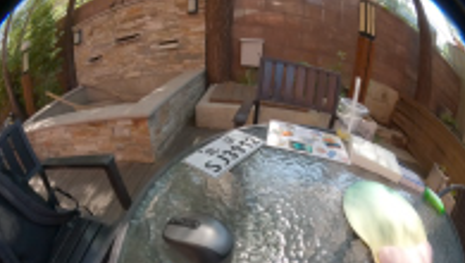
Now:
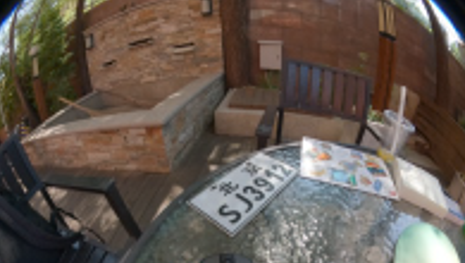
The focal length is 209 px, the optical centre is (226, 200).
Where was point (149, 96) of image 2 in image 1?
[132, 91]
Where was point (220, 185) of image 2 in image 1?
[205, 150]
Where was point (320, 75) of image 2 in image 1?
[294, 71]
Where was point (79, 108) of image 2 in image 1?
[65, 103]
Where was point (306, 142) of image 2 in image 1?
[273, 123]
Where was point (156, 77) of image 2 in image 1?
[140, 73]
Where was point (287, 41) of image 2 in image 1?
[268, 39]
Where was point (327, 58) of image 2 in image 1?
[307, 56]
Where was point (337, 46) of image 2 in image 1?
[317, 44]
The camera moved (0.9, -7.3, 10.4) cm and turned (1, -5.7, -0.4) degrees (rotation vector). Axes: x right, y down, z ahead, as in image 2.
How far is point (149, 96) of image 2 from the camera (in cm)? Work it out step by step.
Same point in image 1: (132, 91)
Lens distortion: too large to triangulate
Depth by eye: about 300.9 cm
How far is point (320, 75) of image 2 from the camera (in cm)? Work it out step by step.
Same point in image 1: (294, 71)
Lens distortion: too large to triangulate
Depth by eye: about 81.7 cm
